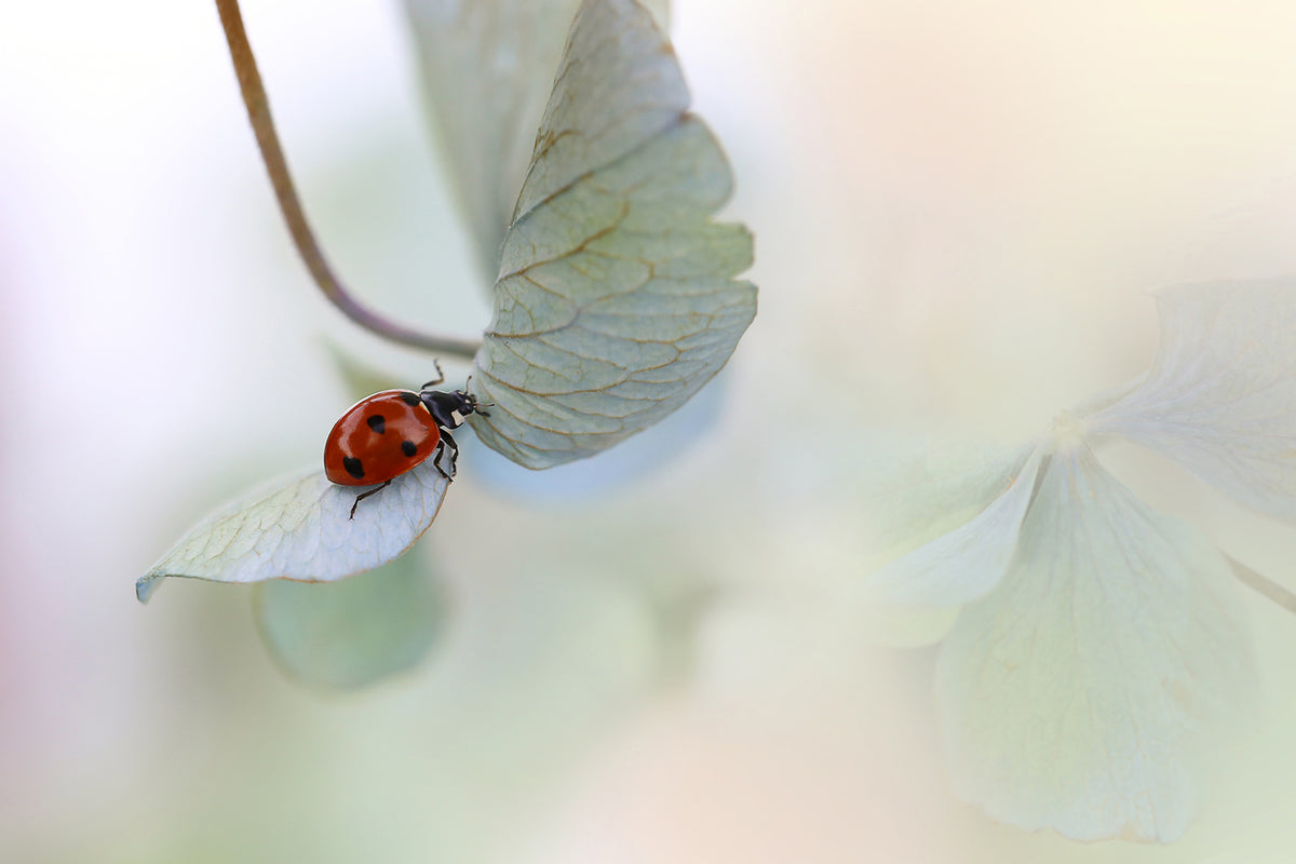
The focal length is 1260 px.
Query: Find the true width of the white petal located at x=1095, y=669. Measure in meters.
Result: Close to 0.017 meters.
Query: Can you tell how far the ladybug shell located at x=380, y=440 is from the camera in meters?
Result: The camera is 0.059 meters from the ladybug shell located at x=380, y=440.
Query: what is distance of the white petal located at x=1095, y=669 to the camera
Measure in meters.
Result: Its depth is about 0.061 meters.
